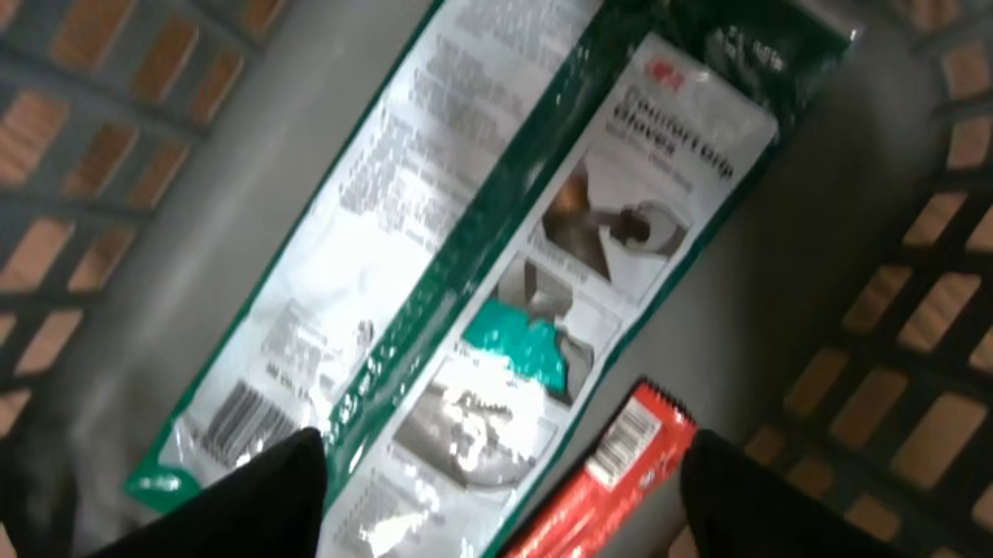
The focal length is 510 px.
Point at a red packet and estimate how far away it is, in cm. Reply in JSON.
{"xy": [646, 440], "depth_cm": 19.7}
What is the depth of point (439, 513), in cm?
19.6
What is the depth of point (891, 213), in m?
0.189
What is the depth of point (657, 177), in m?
0.185
